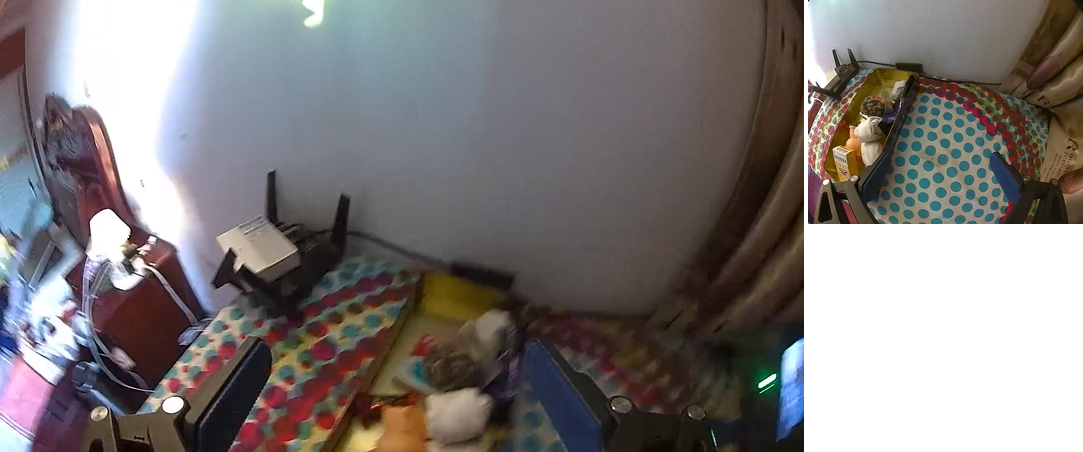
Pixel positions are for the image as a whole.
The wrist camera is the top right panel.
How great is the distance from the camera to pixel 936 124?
0.286 meters

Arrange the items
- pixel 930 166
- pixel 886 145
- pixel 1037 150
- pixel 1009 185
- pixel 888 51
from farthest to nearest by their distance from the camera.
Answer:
pixel 888 51
pixel 1037 150
pixel 930 166
pixel 886 145
pixel 1009 185

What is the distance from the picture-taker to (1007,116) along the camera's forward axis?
314 mm

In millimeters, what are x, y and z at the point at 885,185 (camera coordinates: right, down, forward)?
(-132, 162, 199)

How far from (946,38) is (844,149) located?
1.174ft

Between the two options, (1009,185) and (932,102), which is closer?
(1009,185)

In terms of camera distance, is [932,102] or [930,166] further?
[932,102]

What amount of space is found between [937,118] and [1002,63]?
0.242 m

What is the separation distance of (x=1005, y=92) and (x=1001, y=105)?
59 millimetres

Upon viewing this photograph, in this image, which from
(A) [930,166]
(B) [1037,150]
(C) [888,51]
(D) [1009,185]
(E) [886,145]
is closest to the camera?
(D) [1009,185]

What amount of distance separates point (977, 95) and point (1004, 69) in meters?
0.117

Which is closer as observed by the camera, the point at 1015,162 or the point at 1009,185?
the point at 1009,185

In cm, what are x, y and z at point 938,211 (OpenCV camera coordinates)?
(-1.1, 20.9, 18.3)

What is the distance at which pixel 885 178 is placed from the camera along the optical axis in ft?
0.684

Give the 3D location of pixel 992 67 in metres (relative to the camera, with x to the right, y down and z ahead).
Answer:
(0.138, -0.132, 0.311)

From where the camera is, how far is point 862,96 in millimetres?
282

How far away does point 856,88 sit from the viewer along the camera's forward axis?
0.326 m

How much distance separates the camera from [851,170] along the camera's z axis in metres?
0.160

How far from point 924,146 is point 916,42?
0.930 ft

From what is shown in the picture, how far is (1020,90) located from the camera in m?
0.313

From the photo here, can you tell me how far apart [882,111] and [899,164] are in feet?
0.409

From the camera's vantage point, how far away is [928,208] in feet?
0.606

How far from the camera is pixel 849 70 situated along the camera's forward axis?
32.7 centimetres
